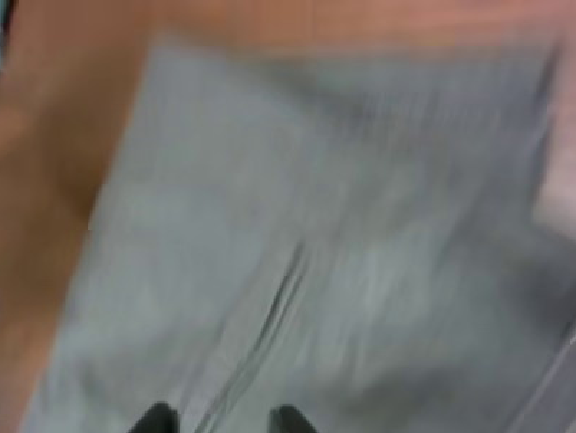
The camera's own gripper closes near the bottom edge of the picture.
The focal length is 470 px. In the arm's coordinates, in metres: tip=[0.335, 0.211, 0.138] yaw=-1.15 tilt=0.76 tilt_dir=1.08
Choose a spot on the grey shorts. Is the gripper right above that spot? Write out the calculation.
Grey shorts: at (341, 245)
Where the gripper would land: (377, 370)
Error right in the picture ≈ -0.015 m
Error up in the picture ≈ 0.062 m
Picture right, in the arm's axes = (cos(yaw), sin(yaw)) = (cos(-1.15), sin(-1.15)) = (0.408, -0.913)
Picture up, in the arm's axes = (-sin(yaw), cos(yaw)) = (0.913, 0.408)
Move = error right × picture right + error up × picture up = -0.015 × (0.408, -0.913) + 0.062 × (0.913, 0.408) = (0.050, 0.039) m
New position = tip + move = (0.335, 0.211) + (0.050, 0.039) = (0.385, 0.250) m
Length of the move = √(0.050² + 0.039²) = 0.063 m
Lined up (within 0.02 m)? 0.063 ≥ 0.02, so no
